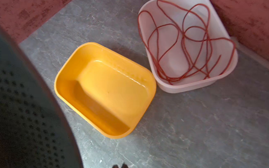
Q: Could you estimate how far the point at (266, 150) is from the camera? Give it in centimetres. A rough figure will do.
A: About 29 cm.
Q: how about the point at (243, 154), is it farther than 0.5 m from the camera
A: Nope.
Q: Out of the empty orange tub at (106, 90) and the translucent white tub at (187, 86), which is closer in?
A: The translucent white tub.
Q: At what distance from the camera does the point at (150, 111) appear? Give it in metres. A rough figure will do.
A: About 0.35 m.
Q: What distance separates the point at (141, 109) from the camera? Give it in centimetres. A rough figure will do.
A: About 34 cm.
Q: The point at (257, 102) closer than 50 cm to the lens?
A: Yep.
